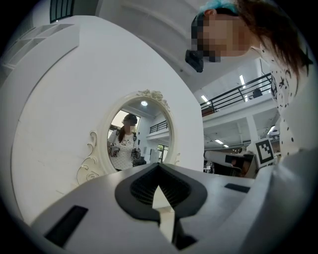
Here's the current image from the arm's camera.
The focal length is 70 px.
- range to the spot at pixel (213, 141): 480.3 centimetres
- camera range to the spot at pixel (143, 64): 63.5 centimetres
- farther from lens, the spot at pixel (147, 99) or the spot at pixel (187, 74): the spot at pixel (187, 74)
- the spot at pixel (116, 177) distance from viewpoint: 6.9 centimetres
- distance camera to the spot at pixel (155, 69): 72.8 centimetres
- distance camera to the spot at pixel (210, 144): 540.9 centimetres
